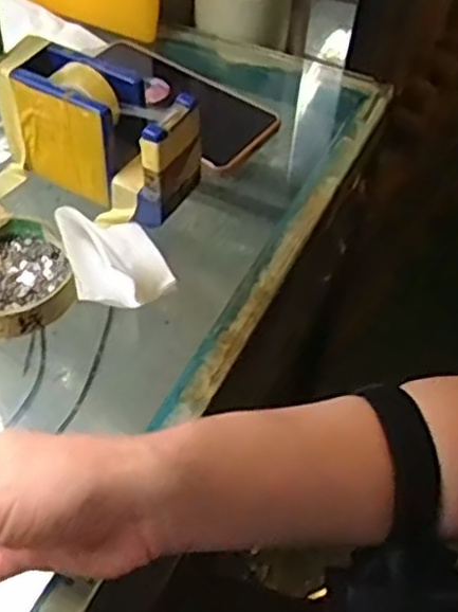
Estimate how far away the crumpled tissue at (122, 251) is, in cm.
44.8
